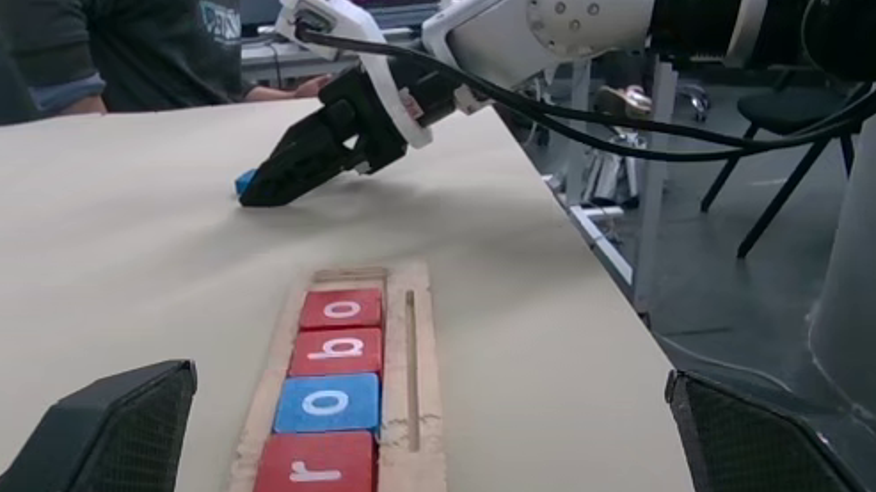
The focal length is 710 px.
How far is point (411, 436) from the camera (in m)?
0.206
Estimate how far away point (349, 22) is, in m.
0.379
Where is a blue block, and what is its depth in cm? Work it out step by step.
Location: (317, 404)
Endpoints: (279, 403), (379, 403)
Apparent span = 379 - 279 = 100 px
Physical span ≈ 3.1 cm
Distance from the camera = focal length × physical span / apparent span = 710 × 3.1 / 100 = 22.0 cm
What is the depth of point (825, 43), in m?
0.293
